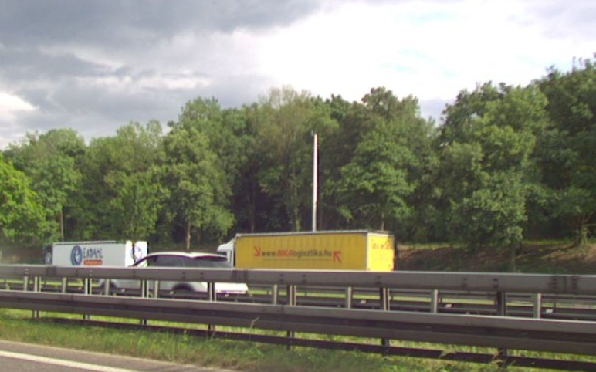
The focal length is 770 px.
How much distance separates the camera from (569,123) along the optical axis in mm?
57738

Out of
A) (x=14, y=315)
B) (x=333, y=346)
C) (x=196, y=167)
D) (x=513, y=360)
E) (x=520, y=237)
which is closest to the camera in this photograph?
(x=513, y=360)

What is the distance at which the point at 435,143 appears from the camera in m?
65.0

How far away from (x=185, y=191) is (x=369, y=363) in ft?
213

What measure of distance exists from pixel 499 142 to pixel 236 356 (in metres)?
43.7

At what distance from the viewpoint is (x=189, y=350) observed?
31.7 feet

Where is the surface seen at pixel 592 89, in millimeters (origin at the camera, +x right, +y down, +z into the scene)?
(20172, -6410, 57111)

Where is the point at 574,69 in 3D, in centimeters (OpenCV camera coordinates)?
(1934, -789, 5821)

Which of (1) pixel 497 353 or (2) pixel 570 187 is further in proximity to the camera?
(2) pixel 570 187

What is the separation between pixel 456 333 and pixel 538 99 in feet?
153

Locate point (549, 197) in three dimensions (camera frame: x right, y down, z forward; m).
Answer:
(15.49, 0.82, 50.55)

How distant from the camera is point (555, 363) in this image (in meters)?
7.74

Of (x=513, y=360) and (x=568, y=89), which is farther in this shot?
(x=568, y=89)

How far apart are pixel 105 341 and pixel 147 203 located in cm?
4069

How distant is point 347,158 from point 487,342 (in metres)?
62.4

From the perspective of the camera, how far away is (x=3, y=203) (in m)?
62.5

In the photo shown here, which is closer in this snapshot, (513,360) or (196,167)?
(513,360)

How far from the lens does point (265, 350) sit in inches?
381

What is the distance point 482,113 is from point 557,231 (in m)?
17.4

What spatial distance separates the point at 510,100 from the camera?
52157 mm

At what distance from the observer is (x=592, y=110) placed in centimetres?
5741

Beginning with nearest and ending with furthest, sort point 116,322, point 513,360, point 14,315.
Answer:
point 513,360
point 116,322
point 14,315

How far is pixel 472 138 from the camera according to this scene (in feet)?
172
